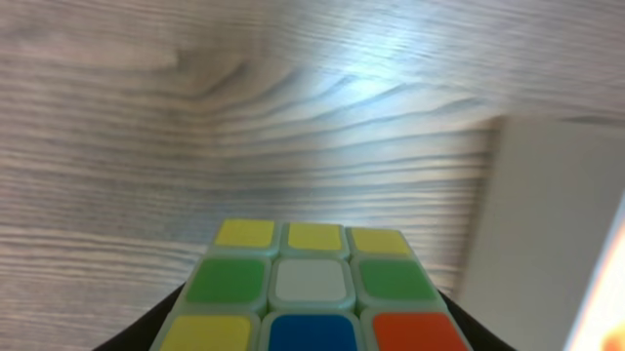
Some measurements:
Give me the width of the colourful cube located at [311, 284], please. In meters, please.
Best guess: 0.018 m.

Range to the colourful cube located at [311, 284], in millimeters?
Looks like 68 mm.

